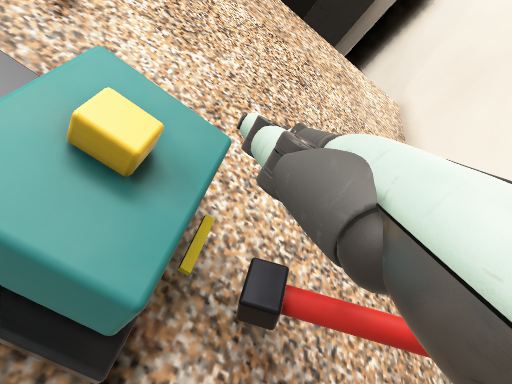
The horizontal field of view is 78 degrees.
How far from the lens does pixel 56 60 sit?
0.962 feet

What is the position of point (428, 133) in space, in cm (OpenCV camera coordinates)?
(37.2, -12.6, 67.9)

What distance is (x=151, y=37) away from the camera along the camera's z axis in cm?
39.4

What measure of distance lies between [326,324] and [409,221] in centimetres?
18.3

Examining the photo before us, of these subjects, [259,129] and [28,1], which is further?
[28,1]

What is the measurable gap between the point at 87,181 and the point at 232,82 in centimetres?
33.3

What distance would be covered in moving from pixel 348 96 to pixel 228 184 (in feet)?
1.506

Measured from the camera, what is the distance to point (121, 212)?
153 millimetres

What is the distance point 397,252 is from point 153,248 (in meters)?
0.119

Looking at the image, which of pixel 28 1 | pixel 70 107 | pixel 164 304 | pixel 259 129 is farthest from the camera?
pixel 28 1

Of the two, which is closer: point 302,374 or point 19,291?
point 19,291

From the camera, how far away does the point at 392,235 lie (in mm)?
67

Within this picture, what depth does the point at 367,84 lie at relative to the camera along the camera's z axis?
803 mm

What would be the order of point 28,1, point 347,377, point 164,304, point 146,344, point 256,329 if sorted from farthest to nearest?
point 28,1 → point 347,377 → point 256,329 → point 164,304 → point 146,344

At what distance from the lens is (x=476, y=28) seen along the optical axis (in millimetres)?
758

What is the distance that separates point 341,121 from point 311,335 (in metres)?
0.412

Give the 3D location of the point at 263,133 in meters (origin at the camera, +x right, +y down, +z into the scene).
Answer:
(0.003, -0.024, 0.131)

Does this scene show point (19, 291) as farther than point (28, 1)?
No

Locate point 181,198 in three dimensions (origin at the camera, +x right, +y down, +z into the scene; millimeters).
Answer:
(-42, 4, 177)

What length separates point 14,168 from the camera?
136 mm

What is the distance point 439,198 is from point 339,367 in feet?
0.920

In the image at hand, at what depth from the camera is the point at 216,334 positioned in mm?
241

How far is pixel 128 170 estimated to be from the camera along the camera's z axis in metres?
0.159
